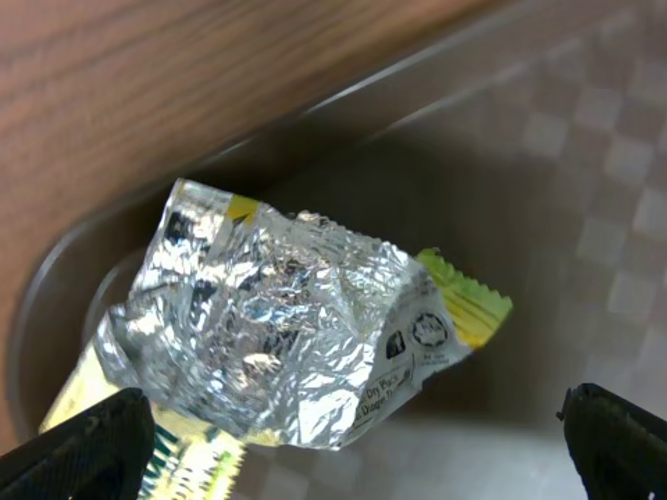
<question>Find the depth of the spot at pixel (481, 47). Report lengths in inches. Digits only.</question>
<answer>5.5</answer>
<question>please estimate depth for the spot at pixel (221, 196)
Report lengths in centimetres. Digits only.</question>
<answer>12.2</answer>
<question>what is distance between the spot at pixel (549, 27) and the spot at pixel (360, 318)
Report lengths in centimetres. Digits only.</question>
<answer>11.2</answer>
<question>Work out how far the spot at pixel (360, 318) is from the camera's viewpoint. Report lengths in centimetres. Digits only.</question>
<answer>10.1</answer>
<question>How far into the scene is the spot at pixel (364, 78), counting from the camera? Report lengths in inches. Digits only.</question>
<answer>5.7</answer>
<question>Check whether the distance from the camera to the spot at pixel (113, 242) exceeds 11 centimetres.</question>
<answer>yes</answer>
